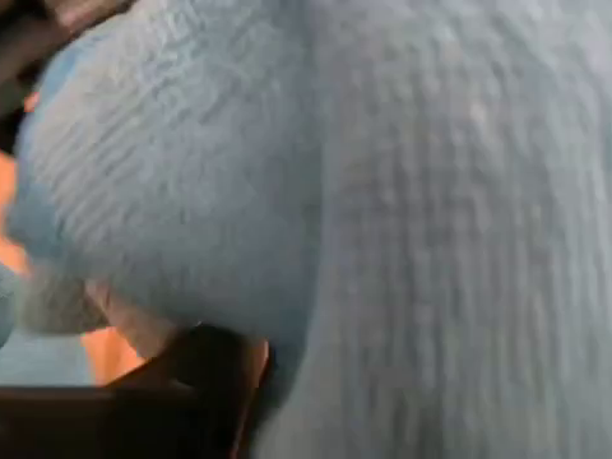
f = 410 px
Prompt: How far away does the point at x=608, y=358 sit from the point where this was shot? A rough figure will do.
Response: 5 cm.

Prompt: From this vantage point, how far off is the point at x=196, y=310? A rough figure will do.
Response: 7 cm.

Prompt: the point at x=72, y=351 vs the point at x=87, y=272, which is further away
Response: The point at x=72, y=351.

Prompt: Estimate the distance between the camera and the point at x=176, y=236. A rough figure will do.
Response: 6 cm.

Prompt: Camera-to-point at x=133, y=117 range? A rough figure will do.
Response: 6 cm.

